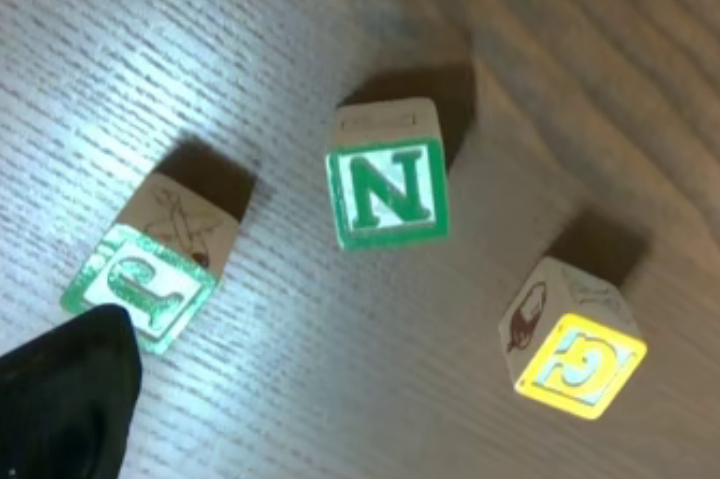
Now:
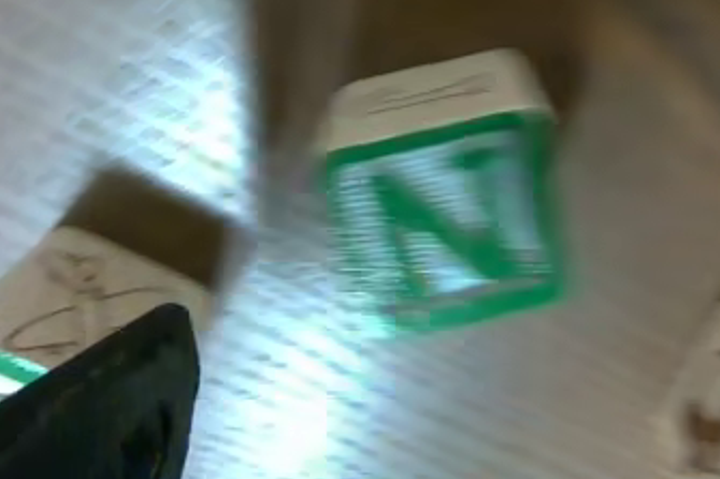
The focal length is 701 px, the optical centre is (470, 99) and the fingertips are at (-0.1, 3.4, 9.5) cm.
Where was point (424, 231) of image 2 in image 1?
[374, 195]
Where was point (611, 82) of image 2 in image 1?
[488, 126]
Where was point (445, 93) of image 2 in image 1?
[395, 122]
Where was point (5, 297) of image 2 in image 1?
[137, 206]
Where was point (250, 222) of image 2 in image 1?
[268, 180]
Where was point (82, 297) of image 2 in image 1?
[175, 213]
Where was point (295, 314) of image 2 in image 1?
[285, 238]
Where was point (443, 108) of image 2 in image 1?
[393, 131]
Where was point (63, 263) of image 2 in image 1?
[161, 193]
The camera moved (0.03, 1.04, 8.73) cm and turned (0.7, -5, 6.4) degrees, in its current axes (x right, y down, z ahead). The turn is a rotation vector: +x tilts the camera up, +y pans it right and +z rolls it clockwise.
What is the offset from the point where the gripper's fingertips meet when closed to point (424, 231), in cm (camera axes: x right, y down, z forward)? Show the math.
Same point in image 1: (374, 195)
Lens distortion: small
With the camera's turn undone = (374, 195) rotated by (-0.7, 5, -6.4) degrees = (447, 210)
Shift in x = 447 - 424 = 23 px
Pixels from centre = 447 - 470 = -23 px
Depth = (focal length * move right - pixels from centre * move ahead) / shift = (701 * 0.03 - (-23) * 8.73) / 23 = (21.03 - (-200.79)) / 23 = 221.82 / 23 = 9.6 cm
Right of the camera = (x - centre x) * depth / focal length = (424 - 470) * 9.6 / 701 = -0.6 cm
Down from the camera = (y - centre y) * depth / focal length = (231 - 99) * 9.6 / 701 = 1.8 cm
Offset = (right, down, depth) - fingertips = (-0.6, 1.8, 9.6) - (-0.1, 3.4, 9.5) = (-0.5, -1.6, 0.1) cm
Would closing now pinch that exact spot? maybe
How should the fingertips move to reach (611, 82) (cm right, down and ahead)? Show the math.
Same point in image 1: (488, 126)
Lens distortion: small
With the camera's turn undone = (488, 126) rotated by (-0.7, 5, -6.4) degrees = (553, 129)
Shift in x = 553 - 611 = -58 px
Pixels from centre = 553 - 470 = 83 px
Depth = (focal length * move right - pixels from centre * move ahead) / shift = (701 * 0.03 - 83 * 8.73) / (-58) = (21.03 - 724.59) / (-58) = -703.56 / (-58) = 12.1 cm
Right of the camera = (x - centre x) * depth / focal length = (611 - 470) * 12.1 / 701 = 2.4 cm
Down from the camera = (y - centre y) * depth / focal length = (82 - 99) * 12.1 / 701 = -0.3 cm
Offset = (right, down, depth) - fingertips = (2.4, -0.3, 12.1) - (-0.1, 3.4, 9.5) = (2.5, -3.7, 2.6) cm
Would closing now pinch that exact spot? no
